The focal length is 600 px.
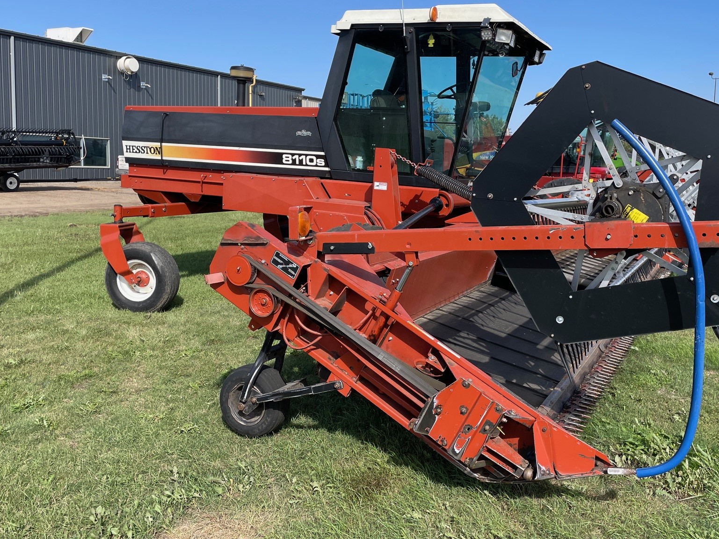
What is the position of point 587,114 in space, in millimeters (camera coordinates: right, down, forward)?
(965, -658, 2481)

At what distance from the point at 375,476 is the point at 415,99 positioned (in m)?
3.24

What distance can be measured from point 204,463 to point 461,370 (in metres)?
1.43

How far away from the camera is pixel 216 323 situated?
5.61 metres

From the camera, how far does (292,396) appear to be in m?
3.20

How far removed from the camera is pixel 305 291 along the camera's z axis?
3116 mm

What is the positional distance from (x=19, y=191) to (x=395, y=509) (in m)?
21.7

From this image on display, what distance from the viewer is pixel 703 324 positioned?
7.26 ft

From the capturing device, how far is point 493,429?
8.48ft

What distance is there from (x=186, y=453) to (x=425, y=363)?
1367 mm

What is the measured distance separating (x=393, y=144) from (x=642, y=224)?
123 inches

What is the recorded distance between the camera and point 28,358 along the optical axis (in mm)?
4695

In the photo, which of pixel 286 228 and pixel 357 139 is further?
pixel 286 228

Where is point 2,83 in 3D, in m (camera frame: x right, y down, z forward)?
(-12.79, -6.71, 22.28)

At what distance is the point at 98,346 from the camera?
5039 millimetres

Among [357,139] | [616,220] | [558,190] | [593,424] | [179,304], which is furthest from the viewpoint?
[179,304]

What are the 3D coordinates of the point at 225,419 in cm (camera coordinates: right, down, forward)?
(-74, 83, 345)

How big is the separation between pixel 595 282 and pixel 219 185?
14.5 feet

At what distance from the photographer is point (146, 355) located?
4833mm

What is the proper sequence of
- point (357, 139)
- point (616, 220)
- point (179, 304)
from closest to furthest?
point (616, 220) → point (357, 139) → point (179, 304)

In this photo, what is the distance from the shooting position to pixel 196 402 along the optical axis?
391cm

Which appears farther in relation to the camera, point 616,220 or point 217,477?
point 217,477
